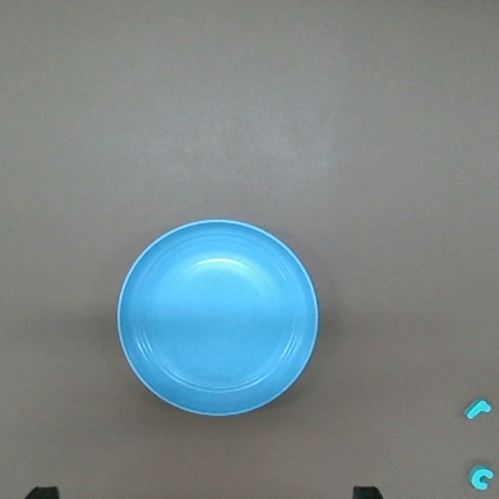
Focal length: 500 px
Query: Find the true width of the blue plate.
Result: My estimate is 196 mm.
